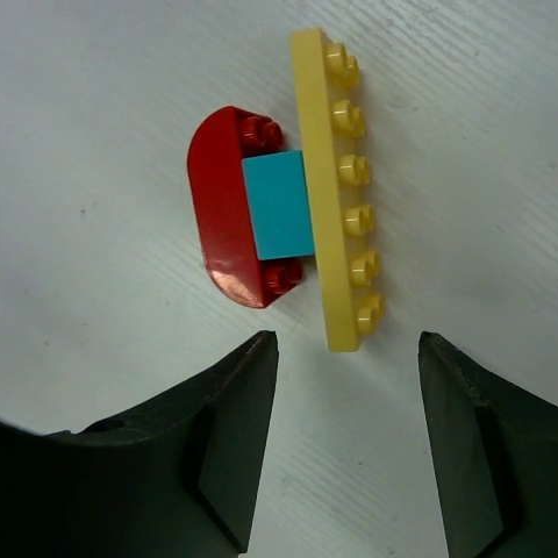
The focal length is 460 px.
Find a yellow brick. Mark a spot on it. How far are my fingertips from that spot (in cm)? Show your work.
Where the fingertips would meet: at (346, 341), depth ≈ 14.9 cm
Yellow brick: at (324, 74), depth ≈ 12.8 cm
Forward = object depth - fingertip depth = 12.8 - 14.9 = -2.1 cm
Right of the fingertips ≈ -0.6 cm
Down from the fingertips ≈ -7.7 cm
Distance = √(forward² + right² + down²) = √((-2.1)² + (-0.6)² + (-7.7)²) = 8.0 cm
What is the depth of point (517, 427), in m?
0.070
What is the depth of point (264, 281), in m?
0.147
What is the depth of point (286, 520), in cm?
20.2
